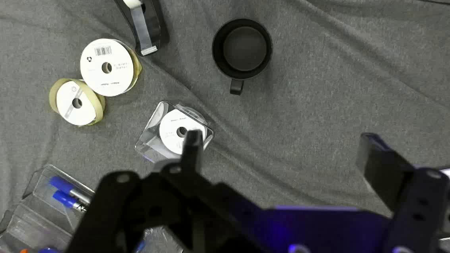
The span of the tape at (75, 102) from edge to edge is 10.7 centimetres.
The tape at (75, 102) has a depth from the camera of 53.6 centimetres.
